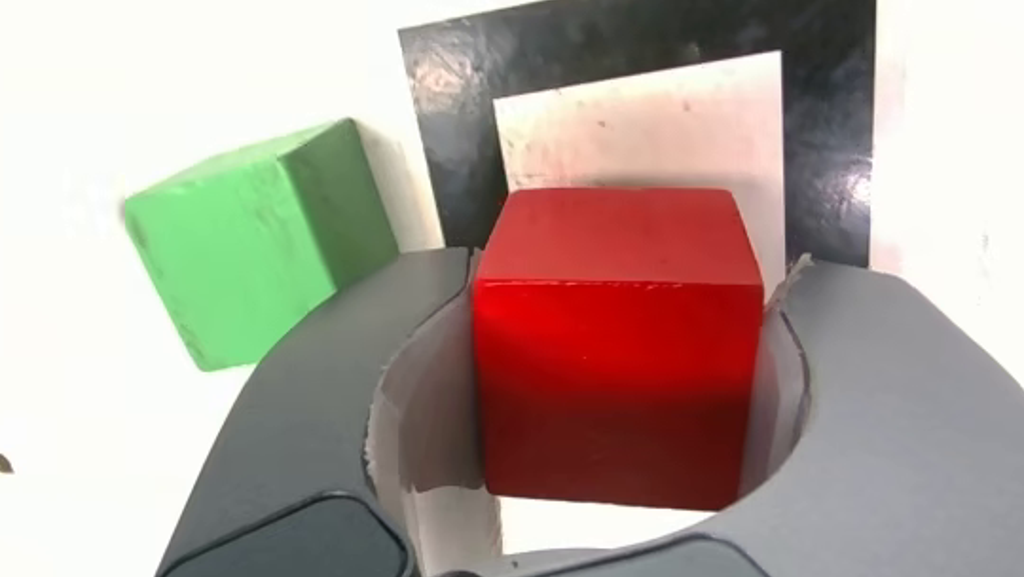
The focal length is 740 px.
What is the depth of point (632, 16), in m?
0.15
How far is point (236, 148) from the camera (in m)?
0.18
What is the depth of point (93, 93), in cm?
18.0
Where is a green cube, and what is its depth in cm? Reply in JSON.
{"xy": [251, 236], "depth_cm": 14.5}
